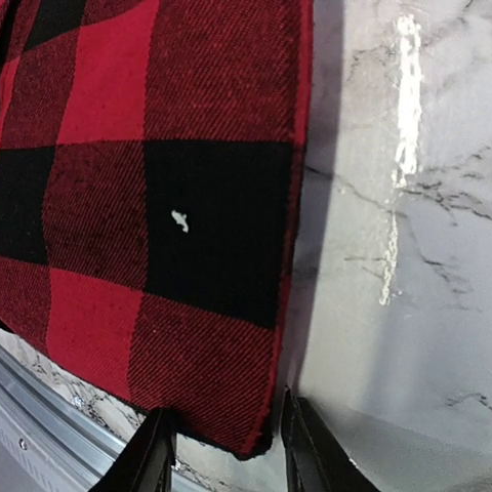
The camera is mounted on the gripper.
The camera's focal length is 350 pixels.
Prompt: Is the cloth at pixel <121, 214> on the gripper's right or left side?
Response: left

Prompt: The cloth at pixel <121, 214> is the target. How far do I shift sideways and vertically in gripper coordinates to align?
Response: 28 millimetres to the left and 55 millimetres up

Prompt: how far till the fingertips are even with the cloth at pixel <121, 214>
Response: 22 millimetres

